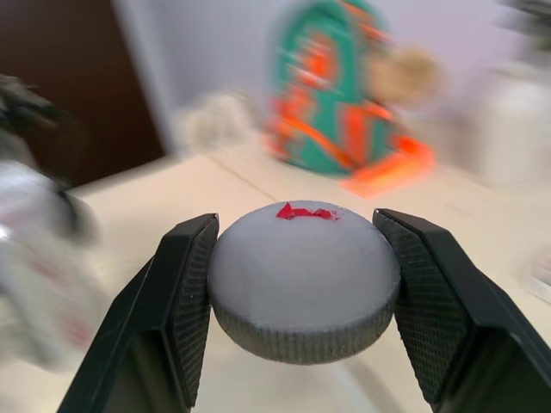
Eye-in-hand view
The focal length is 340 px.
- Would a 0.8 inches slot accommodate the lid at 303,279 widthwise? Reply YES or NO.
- NO.
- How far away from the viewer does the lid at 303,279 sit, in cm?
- It's about 7.5 centimetres away.
